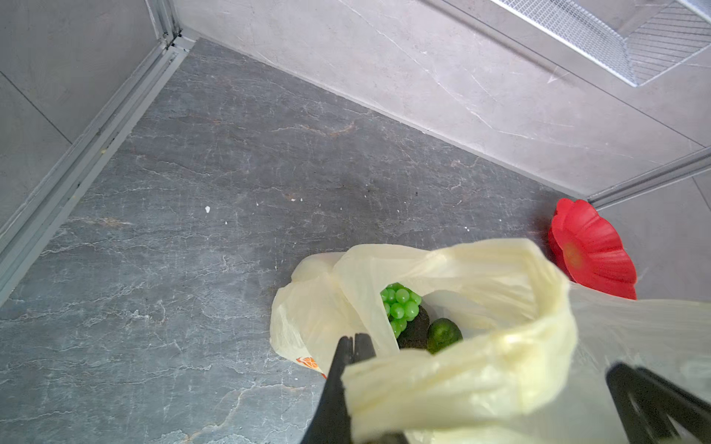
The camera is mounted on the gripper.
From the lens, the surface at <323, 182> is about 46.7 centimeters away.
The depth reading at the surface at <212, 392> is 30.6 centimeters.
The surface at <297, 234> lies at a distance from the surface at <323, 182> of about 10.7 centimeters.
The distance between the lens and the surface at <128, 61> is 45.9 centimeters.
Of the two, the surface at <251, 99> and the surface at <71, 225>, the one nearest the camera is the surface at <71, 225>.
